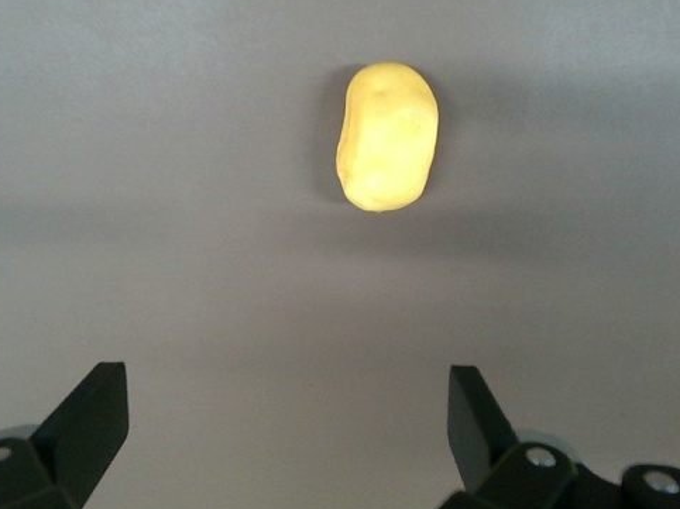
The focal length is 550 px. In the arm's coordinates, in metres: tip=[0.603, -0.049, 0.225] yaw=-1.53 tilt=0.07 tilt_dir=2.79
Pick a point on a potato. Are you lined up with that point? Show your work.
Potato: at (390, 134)
Going straight down, the gripper lands at: (315, 239)
Gap right in the image ~ 0.045 m
Gap up in the image ~ 0.072 m
Image right, in the arm's axes = (cos(yaw), sin(yaw)) = (cos(-1.53), sin(-1.53)) = (0.041, -0.999)
Image up, in the arm's axes = (-sin(yaw), cos(yaw)) = (0.999, 0.041)
Move = gap right * image right + gap up * image up = 0.045 * (0.041, -0.999) + 0.072 * (0.999, 0.041) = (0.074, -0.042) m
Goal = tip + move = (0.603, -0.049) + (0.074, -0.042) = (0.677, -0.091) m
Length of the move = sqrt(0.074**2 + (-0.042)**2) = 0.085 m
Lined up (within 0.02 m)? 0.085 >= 0.02, so no
